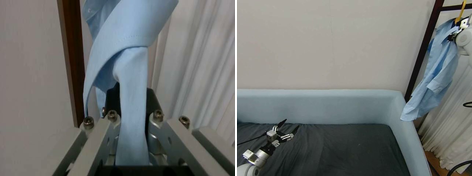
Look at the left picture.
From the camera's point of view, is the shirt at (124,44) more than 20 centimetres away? nope
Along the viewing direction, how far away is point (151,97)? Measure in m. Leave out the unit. 0.115
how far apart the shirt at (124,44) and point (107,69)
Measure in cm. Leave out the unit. 3.2
